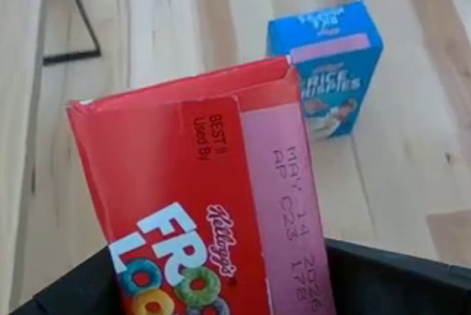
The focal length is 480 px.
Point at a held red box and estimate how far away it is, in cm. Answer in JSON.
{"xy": [209, 242], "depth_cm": 8.3}
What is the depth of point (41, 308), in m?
0.07
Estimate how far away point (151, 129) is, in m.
0.08
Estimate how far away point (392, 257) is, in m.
0.09
